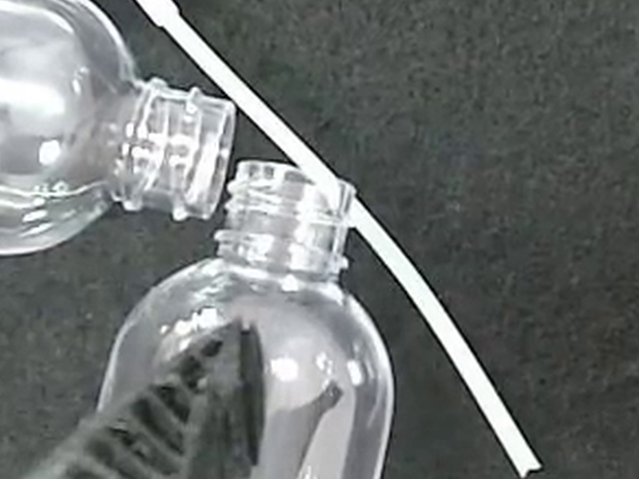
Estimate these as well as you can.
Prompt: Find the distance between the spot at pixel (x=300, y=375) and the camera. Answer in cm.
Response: 13.4

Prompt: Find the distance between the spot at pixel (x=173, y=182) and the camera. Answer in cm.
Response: 14.6

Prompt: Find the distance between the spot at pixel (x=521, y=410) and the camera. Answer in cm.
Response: 17.1

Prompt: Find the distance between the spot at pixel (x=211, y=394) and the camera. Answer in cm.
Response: 11.7

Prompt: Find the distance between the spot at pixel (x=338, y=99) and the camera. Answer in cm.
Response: 17.7

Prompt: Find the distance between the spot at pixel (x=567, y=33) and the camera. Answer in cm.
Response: 17.8

